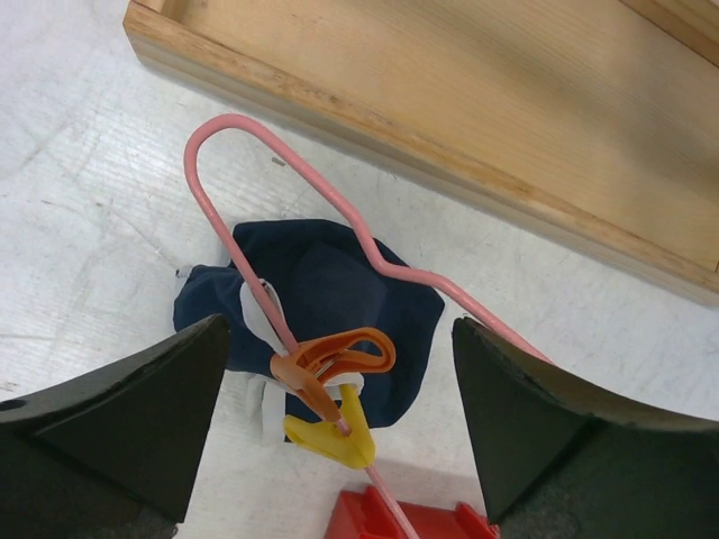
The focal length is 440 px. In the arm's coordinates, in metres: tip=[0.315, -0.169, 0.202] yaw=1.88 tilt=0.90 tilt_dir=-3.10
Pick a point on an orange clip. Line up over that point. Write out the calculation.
Orange clip: pixel (322, 358)
Going straight down, the gripper lands at: (278, 292)
Offset right in the image ≈ -0.002 m
Offset up in the image ≈ -0.015 m
Image right, in the arm's axes = (cos(yaw), sin(yaw)) = (cos(1.88), sin(1.88)) = (-0.304, 0.953)
Image up, in the arm's axes = (-sin(yaw), cos(yaw)) = (-0.953, -0.304)
Move = offset right * image right + offset up * image up = -0.002 * (-0.304, 0.953) + (-0.015) * (-0.953, -0.304) = (0.015, 0.003) m
Goal = tip + move = (0.315, -0.169) + (0.015, 0.003) = (0.330, -0.166) m
Length of the move = sqrt(0.015^2 + 0.003^2) = 0.015 m
Lined up before the move (within 0.02 m)? 0.015 < 0.02, so yes
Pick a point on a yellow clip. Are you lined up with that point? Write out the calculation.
Yellow clip: pixel (353, 449)
Going straight down, the gripper lands at: (278, 292)
Offset right in the image ≈ 0.010 m
Offset up in the image ≈ -0.053 m
Image right, in the arm's axes = (cos(yaw), sin(yaw)) = (cos(1.88), sin(1.88)) = (-0.304, 0.953)
Image up, in the arm's axes = (-sin(yaw), cos(yaw)) = (-0.953, -0.304)
Move = offset right * image right + offset up * image up = 0.010 * (-0.304, 0.953) + (-0.053) * (-0.953, -0.304) = (0.047, 0.026) m
Goal = tip + move = (0.315, -0.169) + (0.047, 0.026) = (0.362, -0.143) m
Length of the move = sqrt(0.047^2 + 0.026^2) = 0.054 m
Lined up (within 0.02 m)? 0.054 >= 0.02, so no
